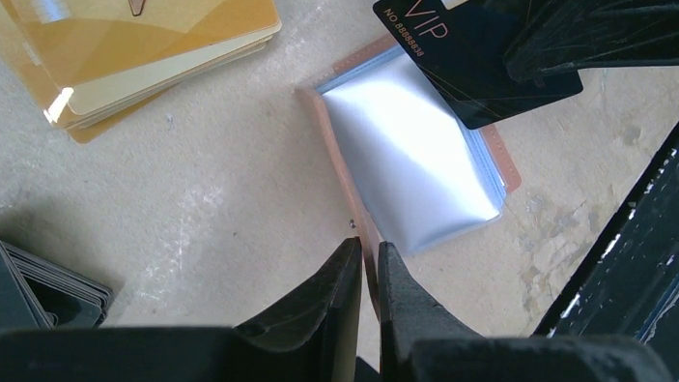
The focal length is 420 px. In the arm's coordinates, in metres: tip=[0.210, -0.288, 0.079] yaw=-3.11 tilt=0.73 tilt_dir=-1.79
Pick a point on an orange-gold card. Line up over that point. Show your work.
Orange-gold card: at (122, 5)
Where the gripper would land: (347, 210)
Offset right in the picture ≈ -0.086 m
Offset up in the picture ≈ 0.086 m
Picture right, in the arm's axes = (cos(yaw), sin(yaw)) = (cos(-3.11), sin(-3.11)) = (-1.000, -0.032)
Picture up, in the arm's axes = (-sin(yaw), cos(yaw)) = (0.032, -1.000)
Move = offset right × picture right + offset up × picture up = -0.086 × (-1.000, -0.032) + 0.086 × (0.032, -1.000) = (0.089, -0.083) m
Goal = tip + move = (0.210, -0.288) + (0.089, -0.083) = (0.299, -0.371) m
Length of the move = √(0.089² + (-0.083)²) = 0.122 m
Lined up before moving (within 0.02 m)? 0.122 ≥ 0.02, so no
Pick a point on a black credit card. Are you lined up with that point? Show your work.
Black credit card: at (455, 16)
Where the gripper would land: (347, 210)
Offset right in the picture ≈ 0.032 m
Offset up in the picture ≈ 0.082 m
Picture right, in the arm's axes = (cos(yaw), sin(yaw)) = (cos(-3.11), sin(-3.11)) = (-1.000, -0.032)
Picture up, in the arm's axes = (-sin(yaw), cos(yaw)) = (0.032, -1.000)
Move = offset right × picture right + offset up × picture up = 0.032 × (-1.000, -0.032) + 0.082 × (0.032, -1.000) = (-0.029, -0.083) m
Goal = tip + move = (0.210, -0.288) + (-0.029, -0.083) = (0.181, -0.371) m
Length of the move = √((-0.029)² + (-0.083)²) = 0.088 m
Lined up (within 0.02 m)? 0.088 ≥ 0.02, so no
